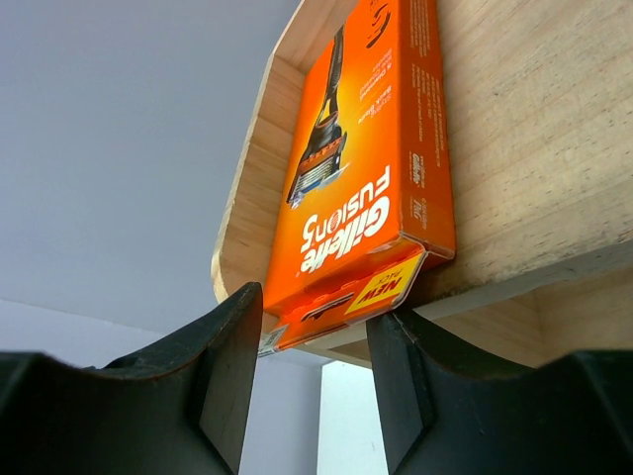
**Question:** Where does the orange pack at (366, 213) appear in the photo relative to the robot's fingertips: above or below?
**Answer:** above

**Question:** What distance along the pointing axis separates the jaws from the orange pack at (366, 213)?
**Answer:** ~1.3 cm

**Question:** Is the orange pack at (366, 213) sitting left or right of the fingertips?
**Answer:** right

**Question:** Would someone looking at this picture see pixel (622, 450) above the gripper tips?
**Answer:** no

